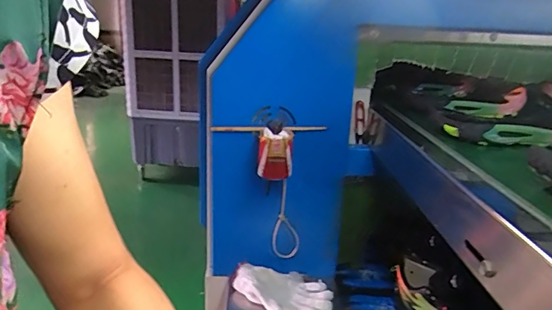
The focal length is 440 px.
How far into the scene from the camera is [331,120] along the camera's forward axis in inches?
37.15

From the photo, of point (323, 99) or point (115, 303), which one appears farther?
point (323, 99)

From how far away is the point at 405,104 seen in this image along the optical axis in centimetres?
89.7

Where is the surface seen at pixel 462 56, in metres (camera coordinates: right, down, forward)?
(0.370, -0.196, 0.880)

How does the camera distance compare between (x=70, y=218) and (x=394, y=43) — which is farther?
(x=394, y=43)

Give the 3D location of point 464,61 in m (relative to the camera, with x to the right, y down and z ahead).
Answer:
(0.372, -0.185, 0.871)

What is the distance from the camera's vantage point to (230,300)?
0.917m

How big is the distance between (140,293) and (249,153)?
591 millimetres

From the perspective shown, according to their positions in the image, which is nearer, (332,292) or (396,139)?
(396,139)

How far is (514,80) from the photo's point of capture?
962 millimetres

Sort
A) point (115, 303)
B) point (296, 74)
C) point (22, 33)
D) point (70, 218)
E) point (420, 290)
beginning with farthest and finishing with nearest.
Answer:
point (296, 74), point (420, 290), point (115, 303), point (70, 218), point (22, 33)

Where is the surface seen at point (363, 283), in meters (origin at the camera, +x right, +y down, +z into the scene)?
(0.204, 0.303, 1.038)

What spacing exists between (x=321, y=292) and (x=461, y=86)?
0.617 metres

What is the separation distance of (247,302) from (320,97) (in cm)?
45.3

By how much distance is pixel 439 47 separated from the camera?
2.932 feet

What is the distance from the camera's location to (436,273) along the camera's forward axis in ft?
2.816

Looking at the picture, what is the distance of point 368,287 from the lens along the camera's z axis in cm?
102.9

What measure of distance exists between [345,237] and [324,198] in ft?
0.358

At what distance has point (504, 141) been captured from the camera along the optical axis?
69.0 cm

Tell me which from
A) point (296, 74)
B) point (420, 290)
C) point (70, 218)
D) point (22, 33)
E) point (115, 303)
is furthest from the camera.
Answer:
point (296, 74)

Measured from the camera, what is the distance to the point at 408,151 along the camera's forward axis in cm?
66.7

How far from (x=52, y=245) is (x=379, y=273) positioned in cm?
88.0

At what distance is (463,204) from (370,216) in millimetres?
509
